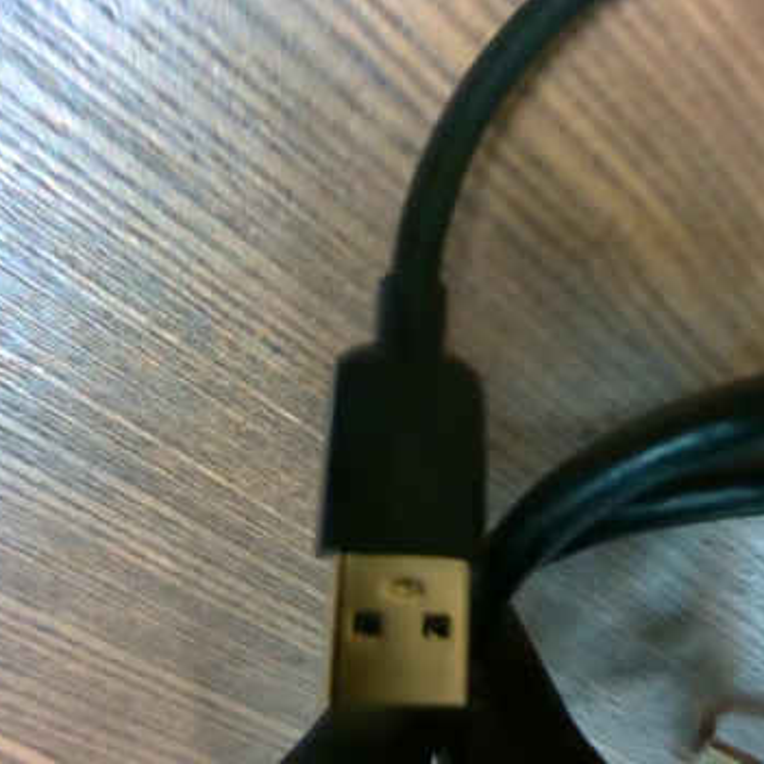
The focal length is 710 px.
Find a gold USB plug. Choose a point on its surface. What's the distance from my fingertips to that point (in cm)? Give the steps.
Where the fingertips would meet: at (449, 625), depth ≈ 9.5 cm
Gold USB plug: at (399, 632), depth ≈ 6.9 cm
Ahead = object depth - fingertip depth = 6.9 - 9.5 = -2.6 cm
Right of the fingertips ≈ -0.5 cm
Down from the fingertips ≈ -0.8 cm
Distance = √(ahead² + right² + down²) = √((-2.6)² + (-0.5)² + (-0.8)²) = 2.8 cm
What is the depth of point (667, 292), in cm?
10.6
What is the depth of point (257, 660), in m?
0.119
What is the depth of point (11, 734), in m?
0.118
